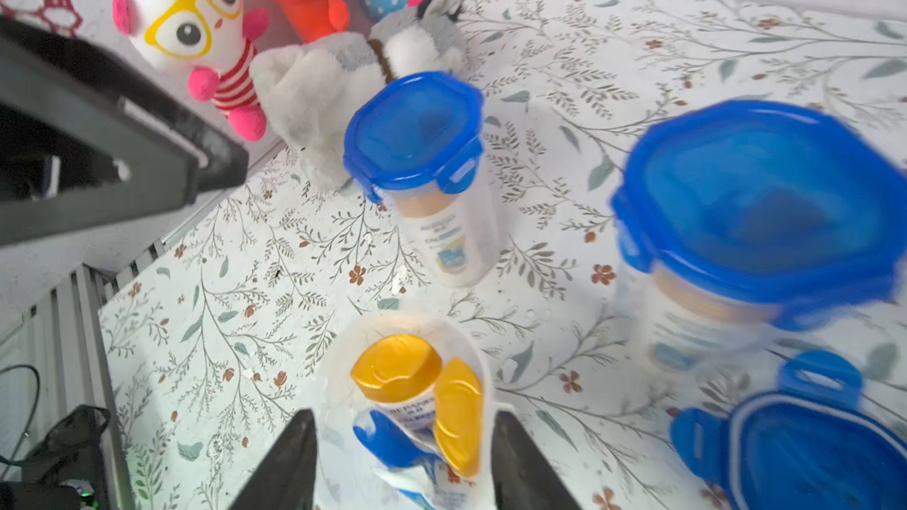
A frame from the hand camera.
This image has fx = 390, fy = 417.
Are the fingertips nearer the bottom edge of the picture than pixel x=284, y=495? No.
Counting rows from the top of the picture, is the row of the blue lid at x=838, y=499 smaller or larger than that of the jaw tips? Larger.
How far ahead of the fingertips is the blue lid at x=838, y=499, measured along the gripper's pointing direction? 0.053 m.
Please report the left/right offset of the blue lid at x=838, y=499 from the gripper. Right 0.219 m.
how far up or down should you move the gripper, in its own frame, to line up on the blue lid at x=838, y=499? Down 0.118 m.
